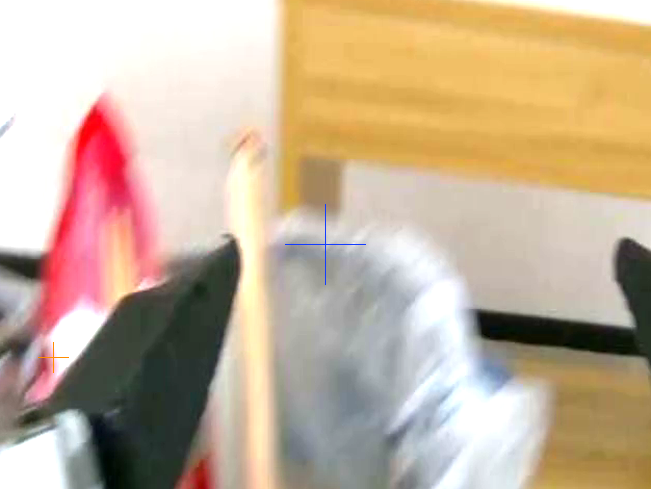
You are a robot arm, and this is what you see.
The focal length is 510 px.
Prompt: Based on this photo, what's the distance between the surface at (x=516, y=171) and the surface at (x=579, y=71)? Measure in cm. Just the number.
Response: 5.9

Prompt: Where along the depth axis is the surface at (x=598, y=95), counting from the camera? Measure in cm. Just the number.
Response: 29.9

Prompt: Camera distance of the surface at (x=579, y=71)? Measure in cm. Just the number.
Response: 29.7

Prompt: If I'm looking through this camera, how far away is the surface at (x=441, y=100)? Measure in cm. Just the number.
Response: 31.2

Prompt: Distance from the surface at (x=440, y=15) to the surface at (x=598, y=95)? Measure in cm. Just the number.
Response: 10.6

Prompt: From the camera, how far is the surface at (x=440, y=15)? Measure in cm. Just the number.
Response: 30.3

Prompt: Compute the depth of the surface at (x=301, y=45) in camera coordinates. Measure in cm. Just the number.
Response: 31.8

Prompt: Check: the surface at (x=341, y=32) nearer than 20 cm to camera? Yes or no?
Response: No

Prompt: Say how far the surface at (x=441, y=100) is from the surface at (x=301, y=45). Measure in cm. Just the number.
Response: 9.0

